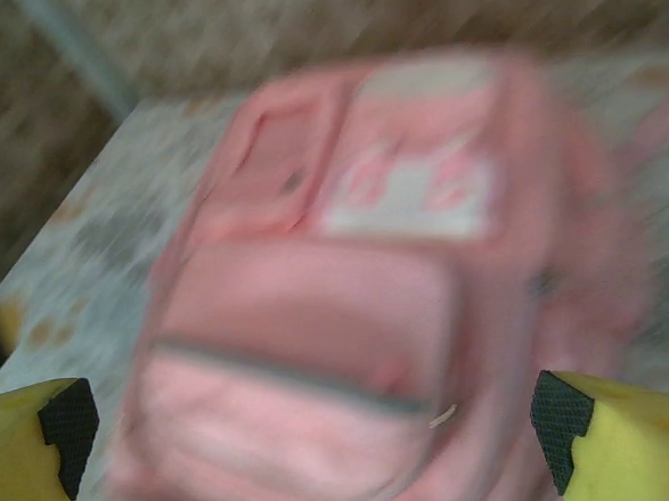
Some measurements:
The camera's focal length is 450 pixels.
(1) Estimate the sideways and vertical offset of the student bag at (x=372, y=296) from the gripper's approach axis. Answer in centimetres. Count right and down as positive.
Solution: 3.7, 7.4
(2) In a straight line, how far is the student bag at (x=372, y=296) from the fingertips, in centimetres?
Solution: 16.8
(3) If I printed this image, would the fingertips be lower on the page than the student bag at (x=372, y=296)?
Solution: yes
